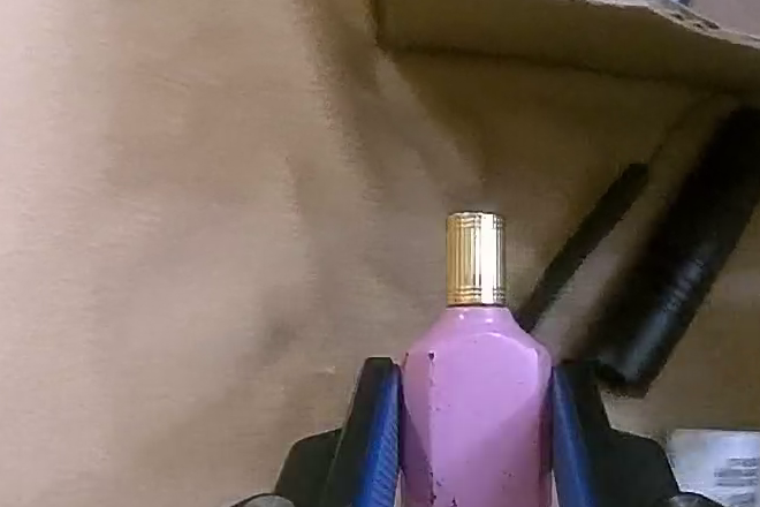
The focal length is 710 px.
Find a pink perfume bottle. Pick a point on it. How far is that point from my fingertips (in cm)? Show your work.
Where the fingertips would meet: pixel (474, 376), depth ≈ 13.1 cm
Pink perfume bottle: pixel (475, 446), depth ≈ 10.5 cm
Forward = object depth − fingertip depth = 10.5 − 13.1 = -2.6 cm
Right of the fingertips ≈ 0.0 cm
Down from the fingertips ≈ 0.5 cm
Total distance = √(forward² + right² + down²) = √((-2.6)² + 0.0² + 0.5²) = 2.6 cm
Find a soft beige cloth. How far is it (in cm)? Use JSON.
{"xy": [81, 100], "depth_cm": 16.5}
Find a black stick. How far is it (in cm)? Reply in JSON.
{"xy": [697, 244], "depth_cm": 17.5}
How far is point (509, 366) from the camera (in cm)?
10.9
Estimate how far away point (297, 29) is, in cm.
17.7
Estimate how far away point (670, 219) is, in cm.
17.9
